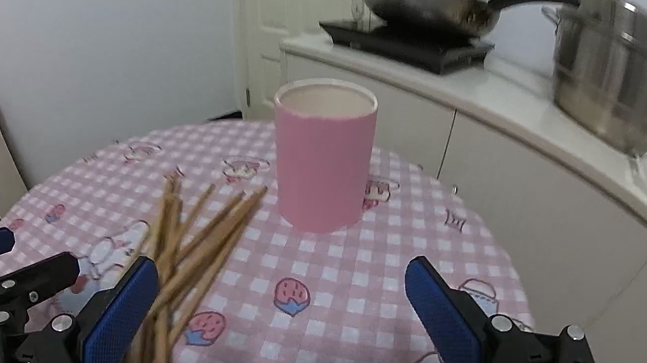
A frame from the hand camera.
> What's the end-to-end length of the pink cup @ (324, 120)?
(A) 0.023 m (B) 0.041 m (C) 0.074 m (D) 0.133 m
(D) 0.133 m
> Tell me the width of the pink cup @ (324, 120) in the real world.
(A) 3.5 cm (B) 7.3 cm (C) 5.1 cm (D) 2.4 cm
(B) 7.3 cm
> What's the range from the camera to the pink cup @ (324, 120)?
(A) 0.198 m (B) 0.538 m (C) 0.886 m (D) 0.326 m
(A) 0.198 m
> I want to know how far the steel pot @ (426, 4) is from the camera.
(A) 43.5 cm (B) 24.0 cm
(A) 43.5 cm
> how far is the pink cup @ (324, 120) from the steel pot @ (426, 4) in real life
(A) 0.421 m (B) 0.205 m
(A) 0.421 m
